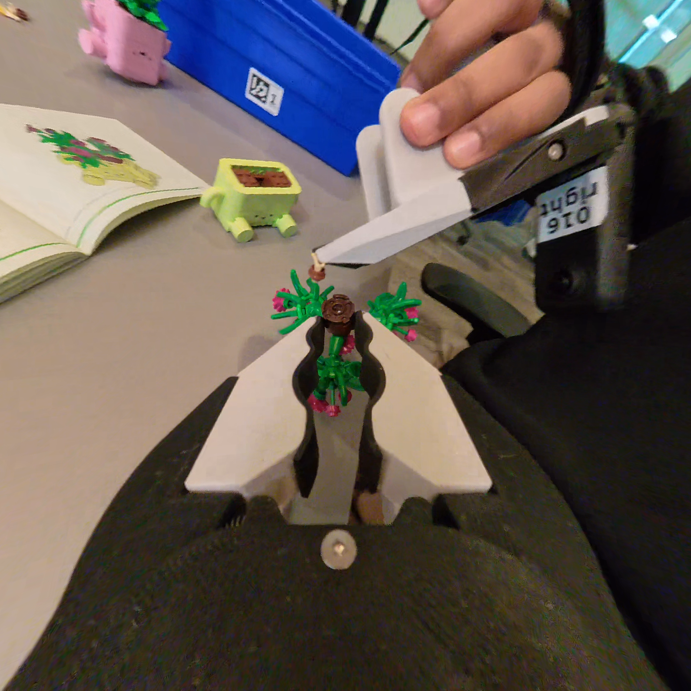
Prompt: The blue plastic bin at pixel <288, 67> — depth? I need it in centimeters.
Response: It's 33.0 centimetres away.

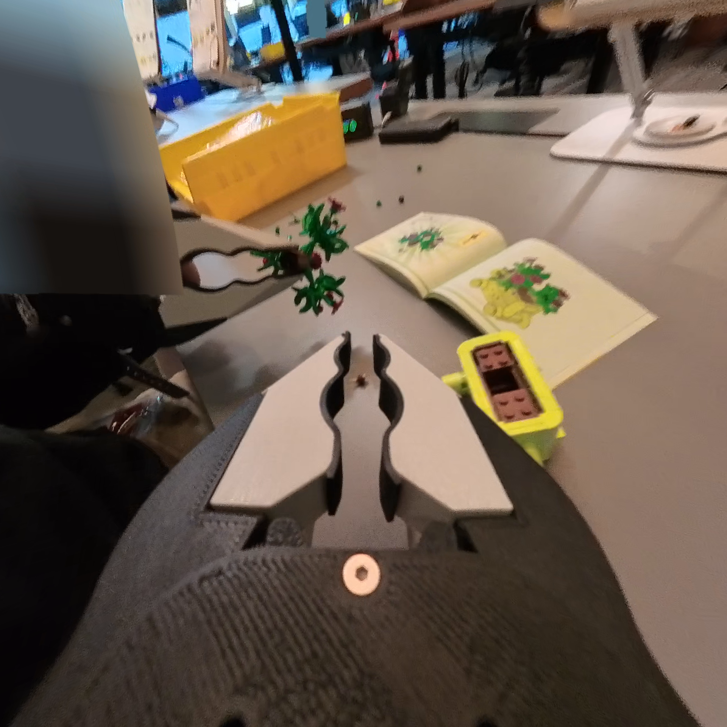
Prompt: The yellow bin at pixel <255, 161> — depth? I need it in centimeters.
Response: It's 47.7 centimetres away.

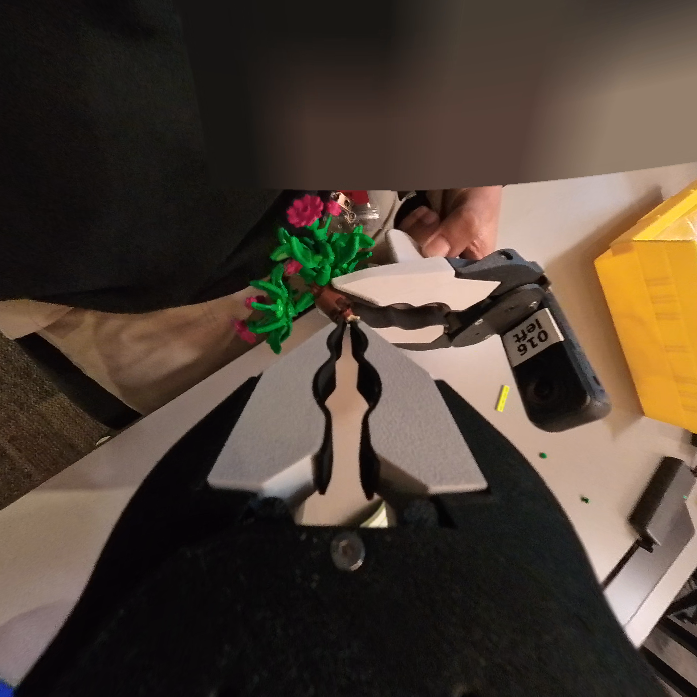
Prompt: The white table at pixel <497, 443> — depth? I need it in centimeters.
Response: It's 7.3 centimetres away.

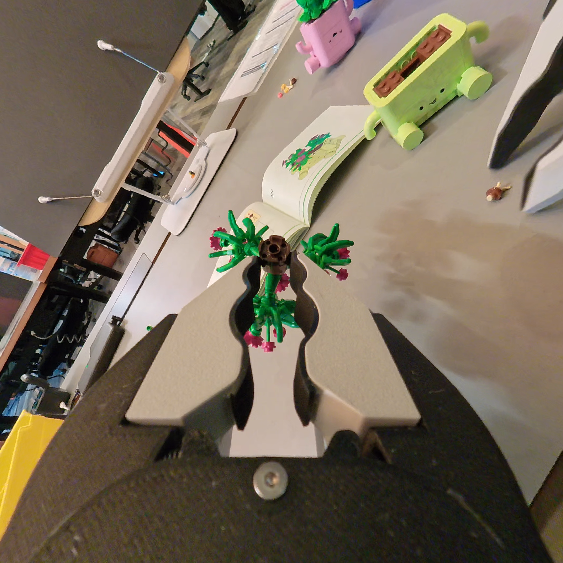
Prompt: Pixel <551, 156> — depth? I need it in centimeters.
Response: It's 13.0 centimetres away.

